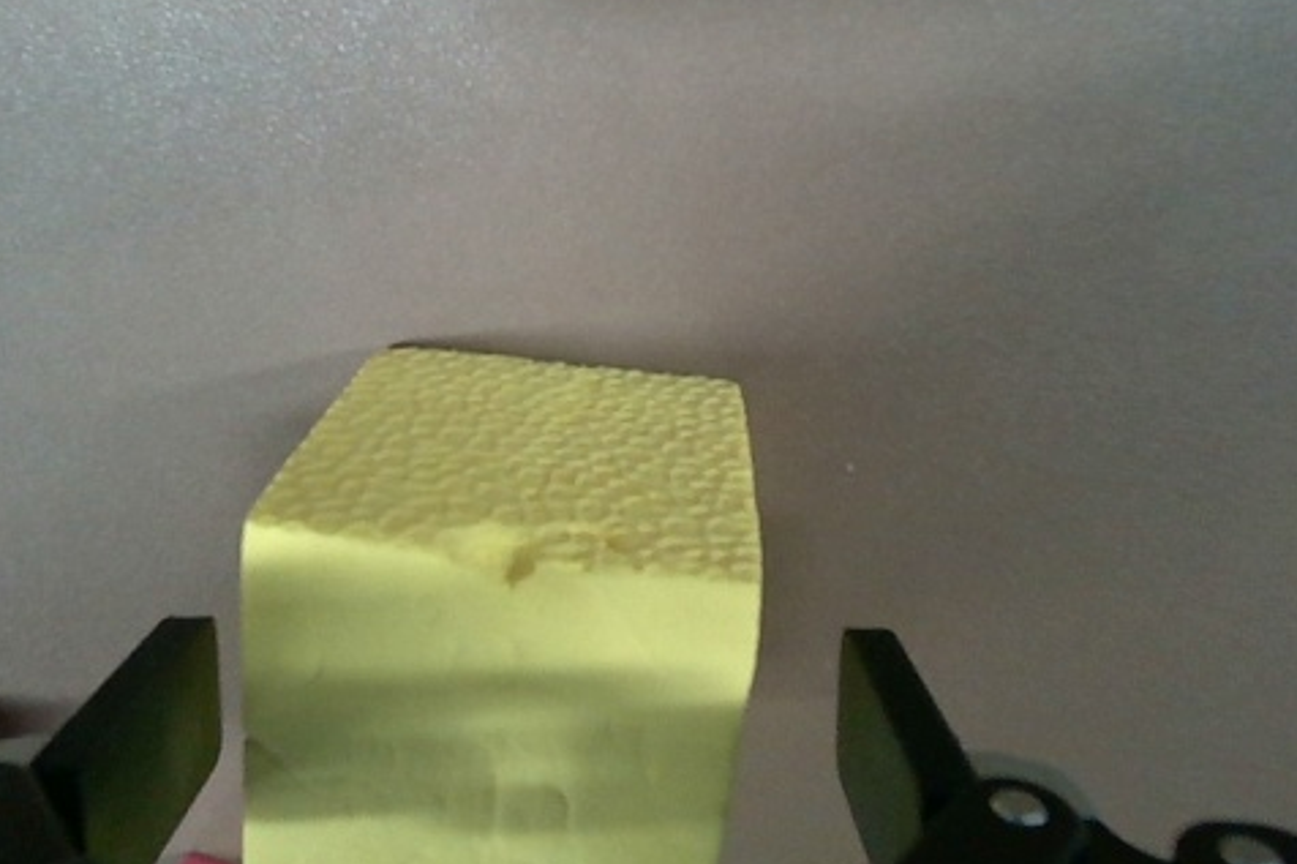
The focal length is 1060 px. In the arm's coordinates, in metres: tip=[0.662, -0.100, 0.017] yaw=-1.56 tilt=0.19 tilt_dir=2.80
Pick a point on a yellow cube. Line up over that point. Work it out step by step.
Yellow cube: at (508, 680)
Going straight down, the gripper lands at: (530, 680)
Error right in the picture ≈ 0.002 m
Error up in the picture ≈ 0.028 m
Picture right, in the arm's axes = (cos(yaw), sin(yaw)) = (cos(-1.56), sin(-1.56)) = (0.011, -1.000)
Picture up, in the arm's axes = (-sin(yaw), cos(yaw)) = (1.000, 0.011)
Move = error right × picture right + error up × picture up = 0.002 × (0.011, -1.000) + 0.028 × (1.000, 0.011) = (0.028, -0.002) m
Goal = tip + move = (0.662, -0.100) + (0.028, -0.002) = (0.690, -0.102) m
Distance to move = √(0.028² + (-0.002)²) = 0.028 m
Lined up before the move (within 0.02 m)? 0.028 ≥ 0.02, so no
